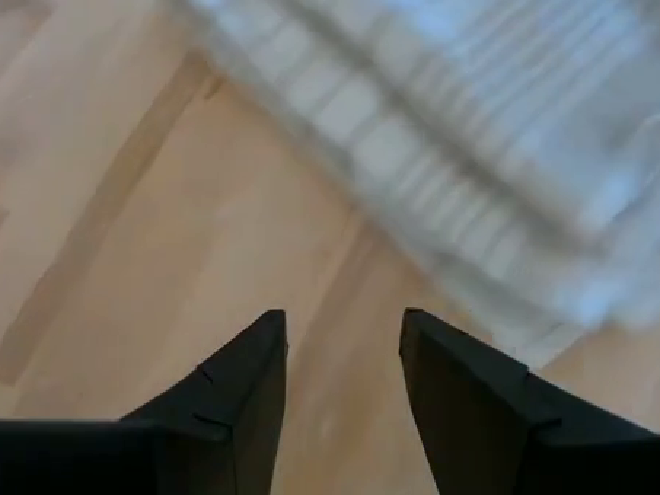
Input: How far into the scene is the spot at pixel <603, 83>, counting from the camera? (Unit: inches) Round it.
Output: That's 9 in.
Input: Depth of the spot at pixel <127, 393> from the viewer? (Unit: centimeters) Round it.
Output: The camera is 17 cm from the spot at pixel <127, 393>.
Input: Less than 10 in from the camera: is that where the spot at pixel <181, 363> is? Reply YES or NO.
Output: YES.
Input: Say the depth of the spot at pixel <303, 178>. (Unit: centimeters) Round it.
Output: It's 20 cm away.
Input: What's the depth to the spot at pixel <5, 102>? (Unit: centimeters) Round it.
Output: I'd say 20 cm.
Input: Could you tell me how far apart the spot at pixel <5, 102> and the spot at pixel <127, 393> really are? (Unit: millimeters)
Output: It's about 146 mm.
